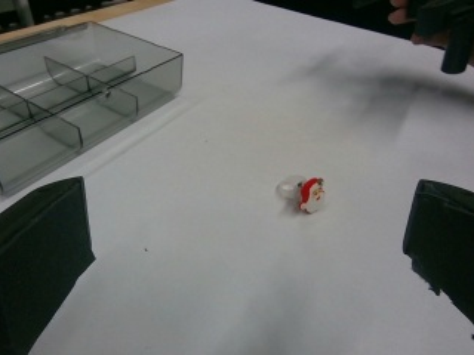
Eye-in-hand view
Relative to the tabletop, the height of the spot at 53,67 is 2 cm.
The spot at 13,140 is 4 cm above the tabletop.
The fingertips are 8 cm off the tabletop.
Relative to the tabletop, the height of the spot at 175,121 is 0 cm.
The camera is 16 cm above the tabletop.
